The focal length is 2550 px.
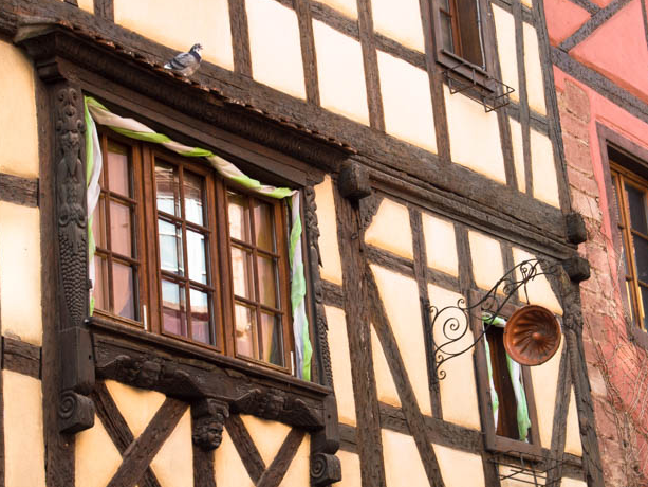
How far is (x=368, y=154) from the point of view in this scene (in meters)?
14.2

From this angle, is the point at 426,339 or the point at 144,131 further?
the point at 426,339

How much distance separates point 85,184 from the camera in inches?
435

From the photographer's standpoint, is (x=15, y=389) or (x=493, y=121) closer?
(x=15, y=389)

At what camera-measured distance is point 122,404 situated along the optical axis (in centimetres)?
1092

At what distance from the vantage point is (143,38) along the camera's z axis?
12.2 m

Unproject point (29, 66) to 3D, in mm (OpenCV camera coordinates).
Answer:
(-1294, -777, 11209)

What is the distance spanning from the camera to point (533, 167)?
640 inches

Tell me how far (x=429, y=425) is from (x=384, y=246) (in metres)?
1.02

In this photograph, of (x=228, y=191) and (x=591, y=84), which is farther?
(x=591, y=84)

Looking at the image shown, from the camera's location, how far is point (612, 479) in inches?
651

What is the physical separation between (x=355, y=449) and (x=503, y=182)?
3.28 metres

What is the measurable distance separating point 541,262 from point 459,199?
2.57 ft

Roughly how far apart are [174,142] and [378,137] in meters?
2.55

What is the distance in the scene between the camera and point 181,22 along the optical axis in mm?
12619

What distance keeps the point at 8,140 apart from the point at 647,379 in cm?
766

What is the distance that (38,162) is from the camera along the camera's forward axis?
11.0 m

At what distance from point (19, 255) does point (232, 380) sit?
4.90ft

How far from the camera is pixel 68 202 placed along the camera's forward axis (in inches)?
430

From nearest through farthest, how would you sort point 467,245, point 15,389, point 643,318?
point 15,389 → point 467,245 → point 643,318

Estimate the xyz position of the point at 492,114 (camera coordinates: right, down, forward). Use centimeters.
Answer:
(105, -80, 1591)

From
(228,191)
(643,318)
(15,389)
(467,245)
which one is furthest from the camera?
(643,318)

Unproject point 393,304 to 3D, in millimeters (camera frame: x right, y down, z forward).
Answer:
(381, 332, 13919)
